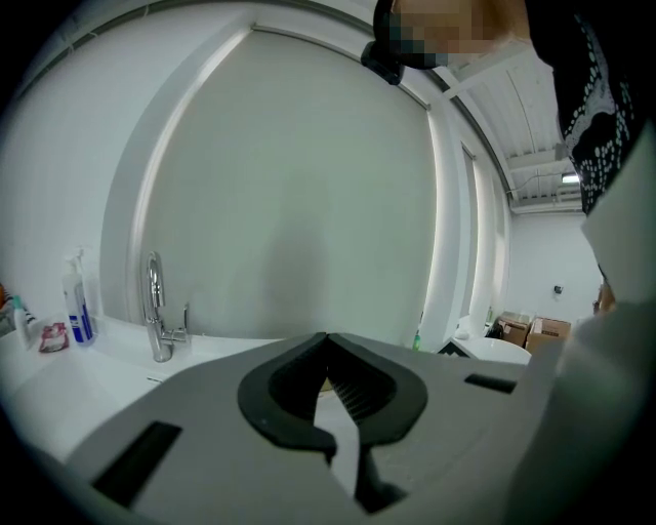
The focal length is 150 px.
depth gap the surface at (420, 298) vs the surface at (300, 306) - 31.9 cm
depth gap the surface at (403, 214) vs the surface at (267, 126) - 31.3 cm
depth gap the surface at (397, 172) vs the surface at (272, 297) - 21.4 cm
